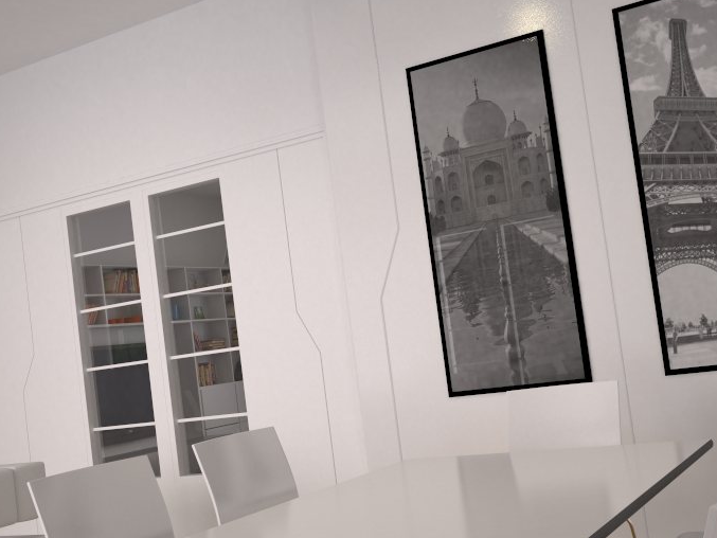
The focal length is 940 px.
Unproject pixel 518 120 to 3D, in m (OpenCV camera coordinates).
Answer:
(0.81, -0.75, 4.73)

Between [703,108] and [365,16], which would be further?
[365,16]

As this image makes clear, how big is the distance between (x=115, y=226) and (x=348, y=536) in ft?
14.9

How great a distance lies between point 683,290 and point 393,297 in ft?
5.10

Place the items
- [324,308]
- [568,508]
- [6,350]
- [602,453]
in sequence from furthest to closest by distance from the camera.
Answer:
[6,350], [324,308], [602,453], [568,508]

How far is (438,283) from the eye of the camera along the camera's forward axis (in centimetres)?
495

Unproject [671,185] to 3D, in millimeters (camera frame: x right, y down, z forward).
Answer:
(1467, -390, 4332)

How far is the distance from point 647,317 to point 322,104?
2301 mm

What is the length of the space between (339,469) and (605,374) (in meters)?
1.76

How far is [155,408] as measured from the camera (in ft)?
20.4

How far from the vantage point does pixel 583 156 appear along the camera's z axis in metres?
4.57

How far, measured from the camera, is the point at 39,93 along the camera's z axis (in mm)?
6788

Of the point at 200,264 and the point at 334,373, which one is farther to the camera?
the point at 200,264

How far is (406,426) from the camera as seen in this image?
16.6 ft

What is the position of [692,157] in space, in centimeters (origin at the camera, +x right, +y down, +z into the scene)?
(155, -52, 429)

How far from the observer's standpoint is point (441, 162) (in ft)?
16.3

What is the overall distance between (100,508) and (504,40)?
3.08 m

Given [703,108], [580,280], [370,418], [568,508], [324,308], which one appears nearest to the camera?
[568,508]

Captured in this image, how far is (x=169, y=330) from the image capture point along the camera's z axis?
6.21 metres

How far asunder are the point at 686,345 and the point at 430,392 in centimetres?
138

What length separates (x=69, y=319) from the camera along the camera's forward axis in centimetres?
662

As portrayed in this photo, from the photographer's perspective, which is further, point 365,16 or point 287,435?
point 287,435

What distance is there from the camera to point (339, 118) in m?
5.30
